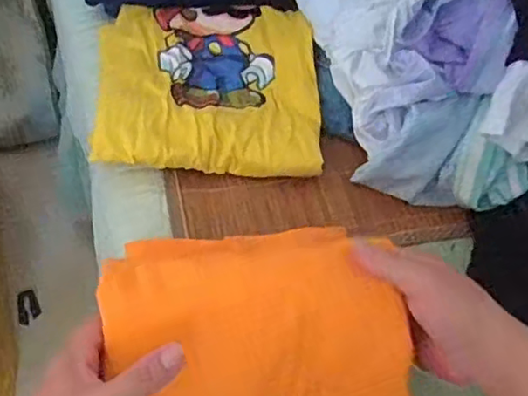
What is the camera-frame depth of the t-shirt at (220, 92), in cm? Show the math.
Edges: (97, 92), (319, 92)
True size parallel to the image plane ≈ 21.1 cm
Size in pixels = 319 - 97 = 222 px
Focal length ≈ 600 px
Depth = focal length × true size / size in pixels = 600 × 21.1 / 222 = 57.0 cm
